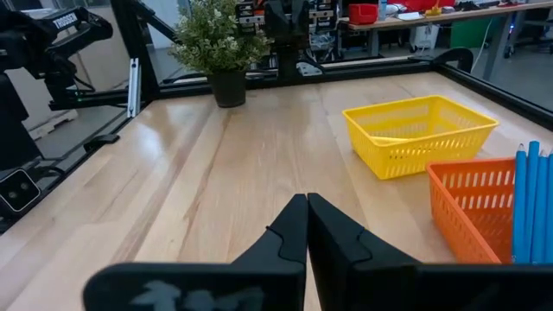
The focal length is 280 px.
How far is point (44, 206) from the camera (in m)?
0.365
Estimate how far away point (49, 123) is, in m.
2.987
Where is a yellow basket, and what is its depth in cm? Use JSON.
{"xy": [411, 117], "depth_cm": 40.6}
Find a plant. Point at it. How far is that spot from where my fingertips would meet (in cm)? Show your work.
Where the fingertips would meet: at (305, 204), depth: about 10.9 cm
Plant: at (216, 51), depth: about 51.4 cm
Forward = object depth - fingertip depth = 51.4 - 10.9 = 40.5 cm
Right of the fingertips: about -12.5 cm
Down from the fingertips: about -21.3 cm
Distance = sqrt(forward^2 + right^2 + down^2) = sqrt(40.5^2 + (-12.5)^2 + (-21.3)^2) = 47.4 cm
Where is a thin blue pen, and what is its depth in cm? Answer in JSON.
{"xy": [534, 145], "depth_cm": 24.9}
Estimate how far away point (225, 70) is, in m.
0.555
